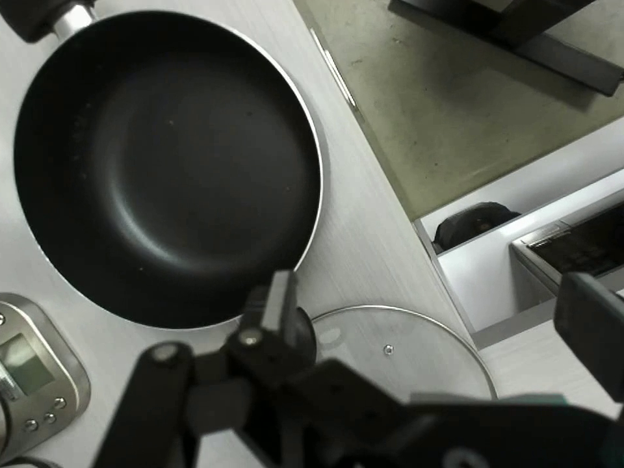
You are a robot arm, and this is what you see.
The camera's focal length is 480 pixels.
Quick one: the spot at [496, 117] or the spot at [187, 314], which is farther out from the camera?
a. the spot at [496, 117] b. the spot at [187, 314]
a
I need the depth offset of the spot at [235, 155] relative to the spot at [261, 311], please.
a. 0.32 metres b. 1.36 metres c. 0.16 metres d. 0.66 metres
a
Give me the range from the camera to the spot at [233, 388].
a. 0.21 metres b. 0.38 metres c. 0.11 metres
c
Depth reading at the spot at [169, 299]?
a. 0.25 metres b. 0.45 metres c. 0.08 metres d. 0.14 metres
b
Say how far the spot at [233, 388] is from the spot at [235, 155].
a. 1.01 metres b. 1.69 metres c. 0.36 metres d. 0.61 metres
c
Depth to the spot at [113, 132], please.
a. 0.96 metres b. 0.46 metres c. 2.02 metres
b
